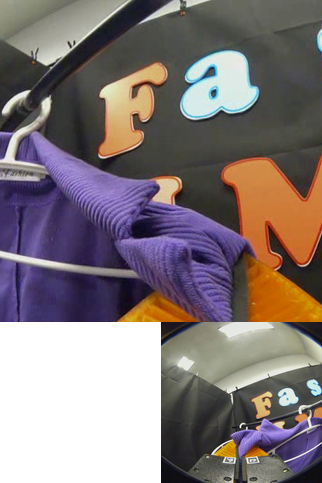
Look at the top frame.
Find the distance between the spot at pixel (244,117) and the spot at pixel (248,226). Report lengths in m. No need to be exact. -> Somewhere around 0.33 m.
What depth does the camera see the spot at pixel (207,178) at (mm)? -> I'd say 779 mm.
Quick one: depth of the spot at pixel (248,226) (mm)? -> It's 688 mm away.
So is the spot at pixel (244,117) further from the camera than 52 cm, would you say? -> yes
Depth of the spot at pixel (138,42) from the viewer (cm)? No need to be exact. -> It's about 109 cm away.
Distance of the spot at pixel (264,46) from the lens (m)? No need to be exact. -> Approximately 0.78 m.
